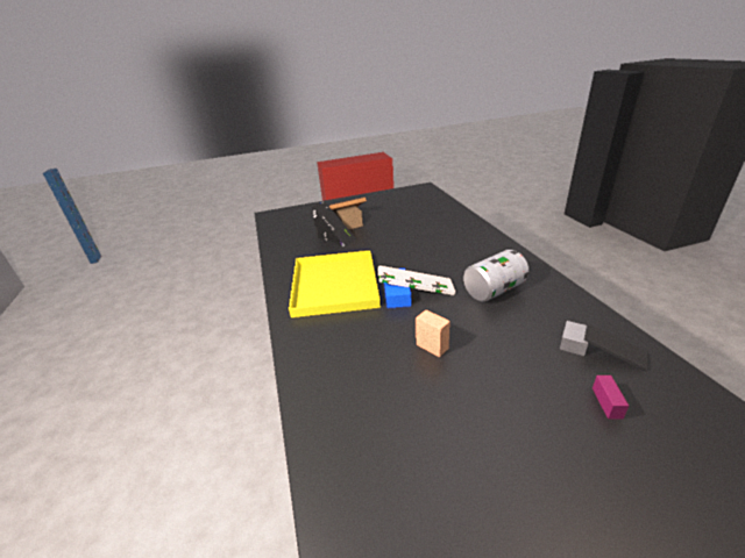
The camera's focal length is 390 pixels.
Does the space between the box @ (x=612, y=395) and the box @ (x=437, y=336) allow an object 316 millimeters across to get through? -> No.
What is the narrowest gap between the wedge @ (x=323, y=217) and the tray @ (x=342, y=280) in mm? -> 76 millimeters.
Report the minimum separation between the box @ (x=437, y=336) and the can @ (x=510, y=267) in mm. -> 141 millimeters.
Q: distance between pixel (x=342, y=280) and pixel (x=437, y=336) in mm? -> 305 millimeters.
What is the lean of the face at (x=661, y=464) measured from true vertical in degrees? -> 90°.
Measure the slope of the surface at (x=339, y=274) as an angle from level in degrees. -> 0°.
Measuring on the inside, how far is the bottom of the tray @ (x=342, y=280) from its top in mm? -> 18 millimeters.
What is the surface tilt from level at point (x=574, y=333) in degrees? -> 1°.
